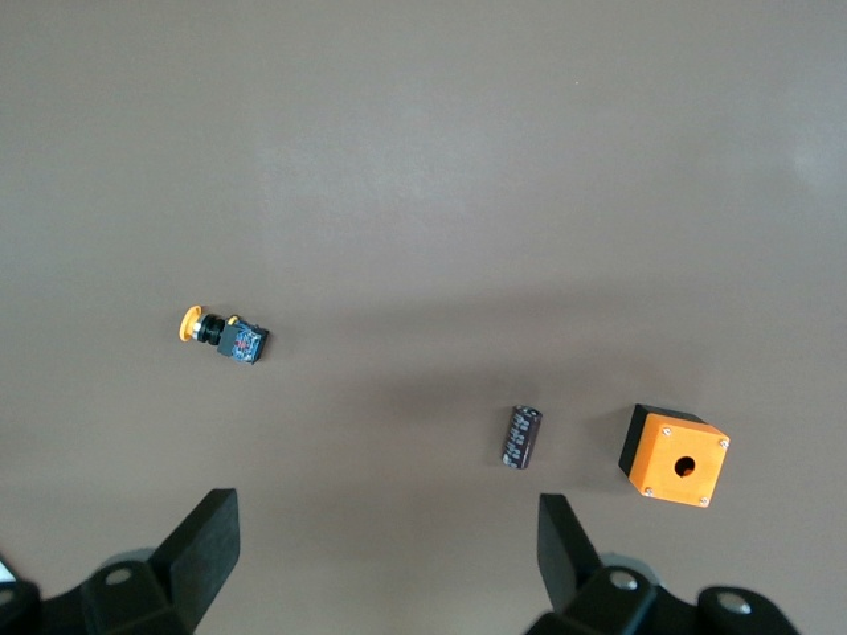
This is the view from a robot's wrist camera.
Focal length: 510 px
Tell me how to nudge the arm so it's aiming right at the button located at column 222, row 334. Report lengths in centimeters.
19.0 left / 0.5 up

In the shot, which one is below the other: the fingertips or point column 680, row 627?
point column 680, row 627

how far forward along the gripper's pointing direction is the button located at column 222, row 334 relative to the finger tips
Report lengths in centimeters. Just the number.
35.2

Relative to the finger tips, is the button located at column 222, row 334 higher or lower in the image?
higher

